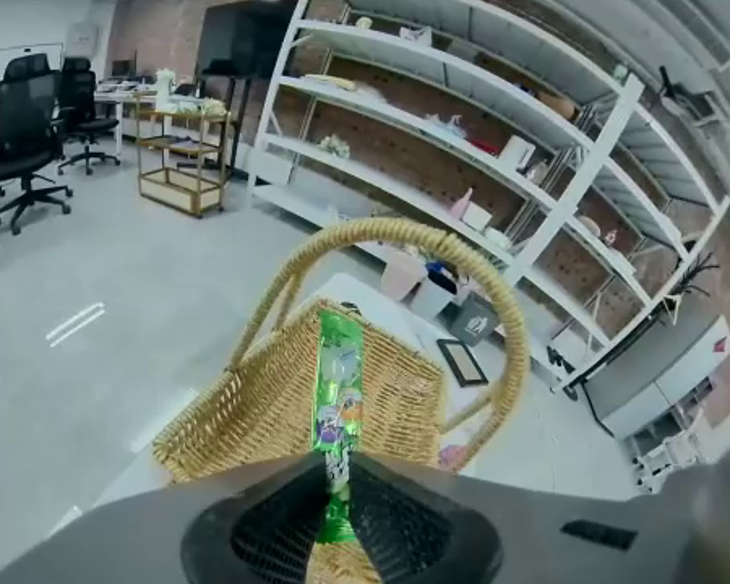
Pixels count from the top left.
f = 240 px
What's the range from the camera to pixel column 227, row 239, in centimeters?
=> 143 centimeters.
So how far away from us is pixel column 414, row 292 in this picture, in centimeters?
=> 171 centimeters.
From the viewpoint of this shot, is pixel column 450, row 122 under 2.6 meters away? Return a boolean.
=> True
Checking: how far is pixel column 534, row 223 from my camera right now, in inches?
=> 72 inches.
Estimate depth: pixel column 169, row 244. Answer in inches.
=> 46 inches.
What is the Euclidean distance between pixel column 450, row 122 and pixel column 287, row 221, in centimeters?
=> 143 centimeters.
